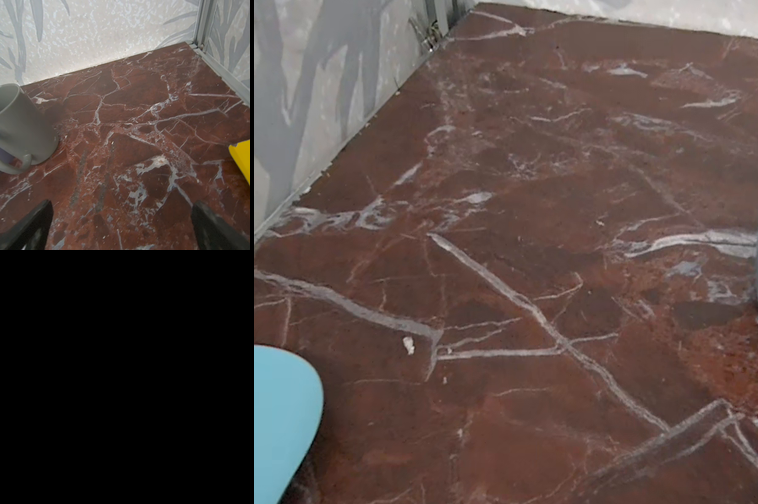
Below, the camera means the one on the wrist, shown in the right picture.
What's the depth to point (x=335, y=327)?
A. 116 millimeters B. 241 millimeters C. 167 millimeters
B.

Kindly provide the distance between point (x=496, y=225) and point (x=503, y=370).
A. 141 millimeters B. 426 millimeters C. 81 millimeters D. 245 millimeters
C.

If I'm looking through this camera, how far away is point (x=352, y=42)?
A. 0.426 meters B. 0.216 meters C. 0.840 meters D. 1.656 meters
A.

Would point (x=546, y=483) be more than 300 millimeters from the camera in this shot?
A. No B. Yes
A.

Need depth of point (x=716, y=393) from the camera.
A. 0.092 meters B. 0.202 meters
B.

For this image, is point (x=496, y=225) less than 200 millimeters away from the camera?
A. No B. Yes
A.

